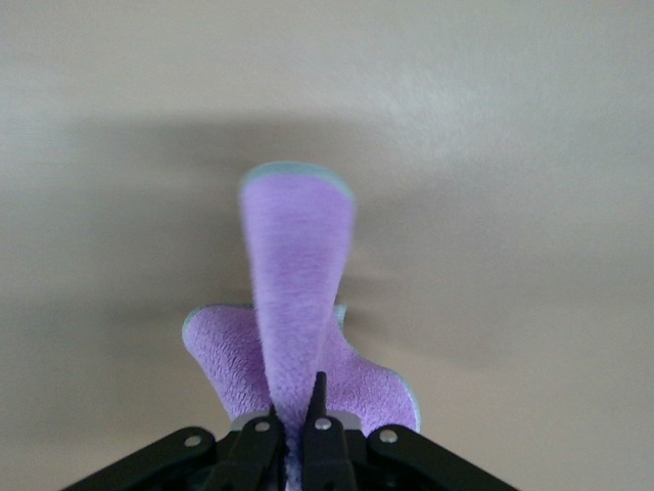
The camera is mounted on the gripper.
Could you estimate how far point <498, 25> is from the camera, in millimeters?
248
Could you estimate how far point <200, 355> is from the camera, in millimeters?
188
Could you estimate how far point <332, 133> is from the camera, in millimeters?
267
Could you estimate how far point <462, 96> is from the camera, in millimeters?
260
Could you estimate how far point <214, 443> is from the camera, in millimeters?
112
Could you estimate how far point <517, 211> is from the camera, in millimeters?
282
